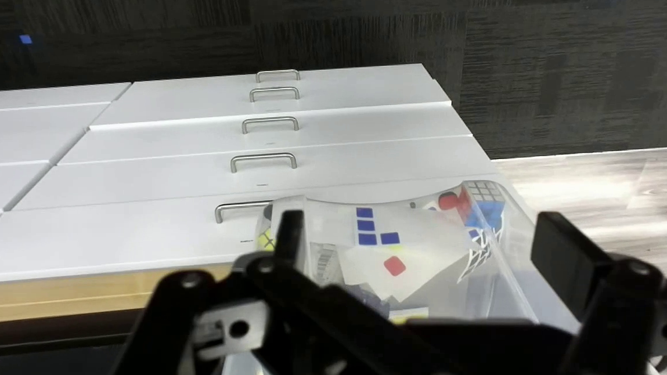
Operator: From the camera's point of view, which is nearer: the spot at (141, 88) or the spot at (233, 122)?
Robot: the spot at (233, 122)
Operator: Tell me how far it is between the spot at (7, 20) and the spot at (69, 330).
Robot: 106.9 centimeters
Operator: How far does the spot at (619, 60) lie from the point of view of this shot?
Robot: 132.3 centimeters
Operator: closer to camera: the spot at (62, 196) or the spot at (302, 38)?
Robot: the spot at (62, 196)
